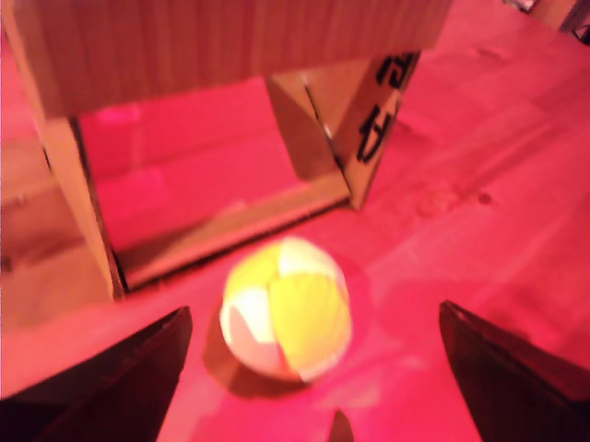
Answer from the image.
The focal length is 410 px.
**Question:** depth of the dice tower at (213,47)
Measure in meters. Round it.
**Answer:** 0.13 meters

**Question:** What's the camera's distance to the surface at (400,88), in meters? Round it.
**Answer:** 0.20 meters

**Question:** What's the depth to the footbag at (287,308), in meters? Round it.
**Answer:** 0.15 meters

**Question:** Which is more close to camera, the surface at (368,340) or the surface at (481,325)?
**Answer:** the surface at (481,325)

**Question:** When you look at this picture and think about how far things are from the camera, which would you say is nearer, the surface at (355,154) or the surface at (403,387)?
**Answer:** the surface at (403,387)

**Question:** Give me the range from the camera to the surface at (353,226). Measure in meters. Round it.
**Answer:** 0.25 meters

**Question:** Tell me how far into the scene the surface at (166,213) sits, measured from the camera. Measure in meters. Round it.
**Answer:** 0.20 meters

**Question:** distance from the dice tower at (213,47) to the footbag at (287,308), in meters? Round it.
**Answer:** 0.09 meters

